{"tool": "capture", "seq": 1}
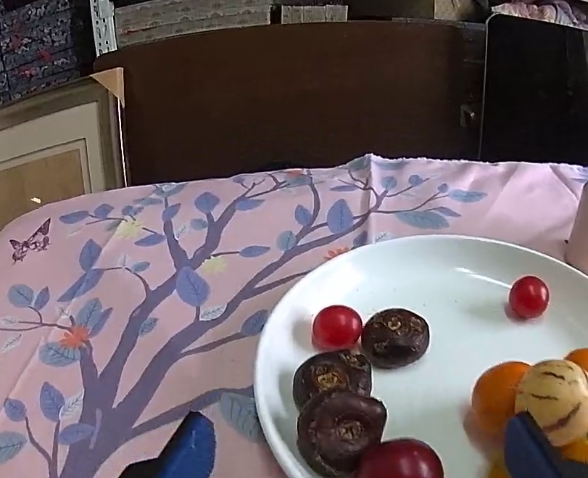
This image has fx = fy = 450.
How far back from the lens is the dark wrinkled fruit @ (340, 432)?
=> Somewhere near 19 cm.
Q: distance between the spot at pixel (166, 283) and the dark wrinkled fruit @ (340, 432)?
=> Around 22 cm.
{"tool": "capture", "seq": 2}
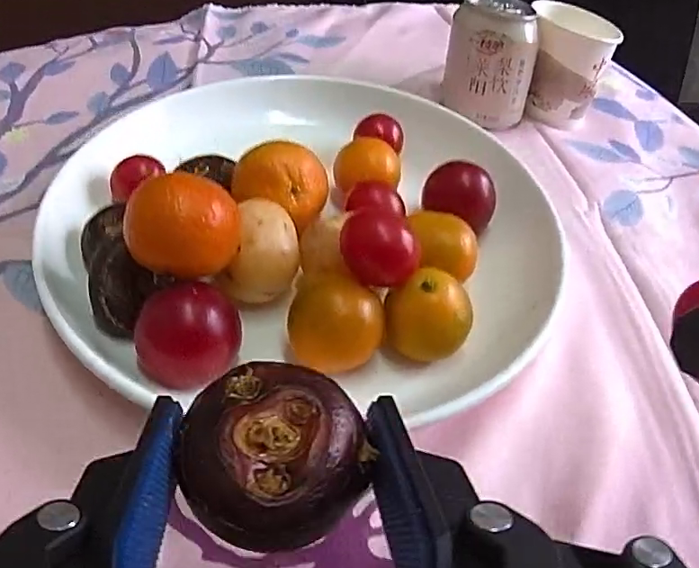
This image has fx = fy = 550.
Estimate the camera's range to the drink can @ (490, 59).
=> 35 cm or so.
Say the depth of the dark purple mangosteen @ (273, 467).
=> 10 cm, roughly.
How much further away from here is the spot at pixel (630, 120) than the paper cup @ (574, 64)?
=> The spot at pixel (630, 120) is 5 cm farther back.
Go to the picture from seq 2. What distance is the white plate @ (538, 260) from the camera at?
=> Depth: 25 cm.
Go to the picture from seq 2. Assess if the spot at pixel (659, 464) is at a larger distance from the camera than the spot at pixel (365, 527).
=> Yes.
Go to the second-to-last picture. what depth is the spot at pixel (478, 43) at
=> Looks like 95 cm.
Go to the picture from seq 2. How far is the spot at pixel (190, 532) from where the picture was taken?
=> 17 cm from the camera.
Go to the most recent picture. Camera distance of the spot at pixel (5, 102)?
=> Estimated at 36 cm.
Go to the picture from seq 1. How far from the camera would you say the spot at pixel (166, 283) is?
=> Looks like 36 cm.
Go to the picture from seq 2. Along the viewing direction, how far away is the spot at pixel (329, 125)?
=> 34 cm, roughly.
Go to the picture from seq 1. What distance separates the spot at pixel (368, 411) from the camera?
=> 20 cm or so.
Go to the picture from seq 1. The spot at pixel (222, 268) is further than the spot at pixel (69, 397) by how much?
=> About 12 cm further away.
